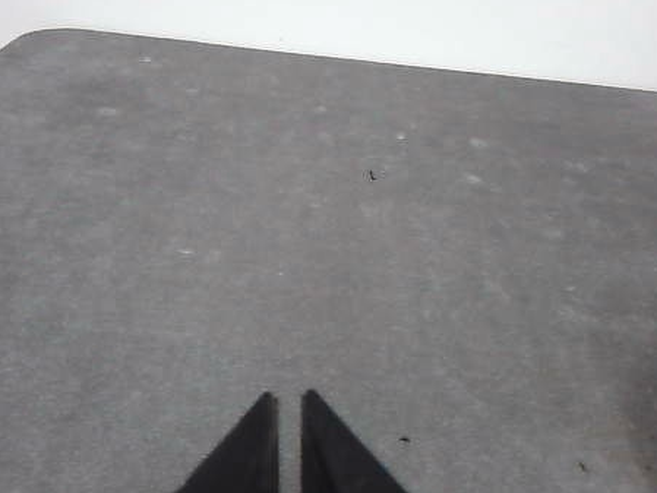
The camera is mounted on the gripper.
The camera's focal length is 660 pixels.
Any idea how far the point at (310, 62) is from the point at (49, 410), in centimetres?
51.8 centimetres
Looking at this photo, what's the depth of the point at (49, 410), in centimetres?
26.8 centimetres
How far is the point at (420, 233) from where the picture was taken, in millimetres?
428 millimetres
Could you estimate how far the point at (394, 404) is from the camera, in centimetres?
29.6 centimetres
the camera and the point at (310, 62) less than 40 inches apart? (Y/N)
Y
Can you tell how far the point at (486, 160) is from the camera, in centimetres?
54.0 centimetres
